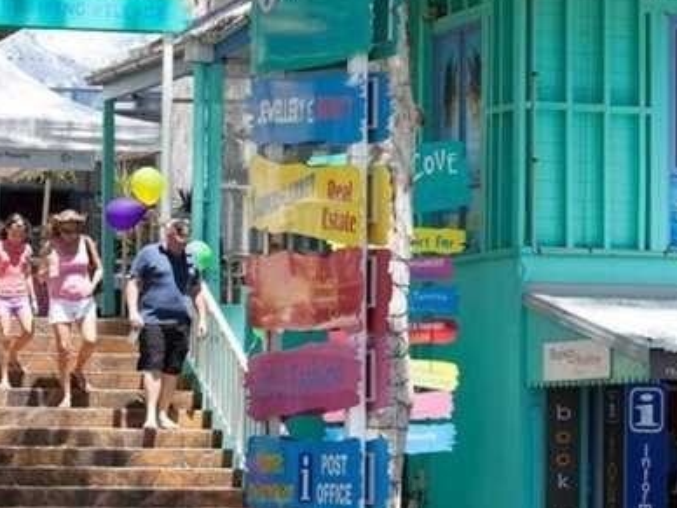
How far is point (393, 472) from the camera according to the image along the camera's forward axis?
63.6 ft

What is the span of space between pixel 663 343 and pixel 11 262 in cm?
550

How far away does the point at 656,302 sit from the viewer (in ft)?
71.5

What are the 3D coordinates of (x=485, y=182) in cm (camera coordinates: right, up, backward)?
(114, 56, -2233)

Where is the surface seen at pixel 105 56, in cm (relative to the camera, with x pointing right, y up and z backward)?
(-279, 237, -3441)

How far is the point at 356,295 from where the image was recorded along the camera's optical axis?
15820 mm

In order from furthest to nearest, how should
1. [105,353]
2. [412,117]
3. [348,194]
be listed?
[105,353], [412,117], [348,194]

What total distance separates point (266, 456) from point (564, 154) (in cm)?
608

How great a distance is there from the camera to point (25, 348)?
23230mm

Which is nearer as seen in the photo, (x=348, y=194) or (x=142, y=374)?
(x=348, y=194)

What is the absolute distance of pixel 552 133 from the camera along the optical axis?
22.0 meters

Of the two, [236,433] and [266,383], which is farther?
[236,433]

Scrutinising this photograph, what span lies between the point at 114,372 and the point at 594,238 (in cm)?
404

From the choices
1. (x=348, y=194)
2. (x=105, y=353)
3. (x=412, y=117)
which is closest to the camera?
(x=348, y=194)

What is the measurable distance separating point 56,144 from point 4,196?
15.4 m

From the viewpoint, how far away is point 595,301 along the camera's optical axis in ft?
71.1

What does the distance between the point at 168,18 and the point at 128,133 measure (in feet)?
19.4

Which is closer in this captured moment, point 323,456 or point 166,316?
point 323,456

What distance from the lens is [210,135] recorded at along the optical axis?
25056mm

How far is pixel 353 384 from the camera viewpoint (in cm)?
1573

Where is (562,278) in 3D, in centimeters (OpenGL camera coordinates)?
(170, -19, -2186)

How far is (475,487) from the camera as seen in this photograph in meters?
22.4

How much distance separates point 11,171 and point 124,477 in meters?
9.44
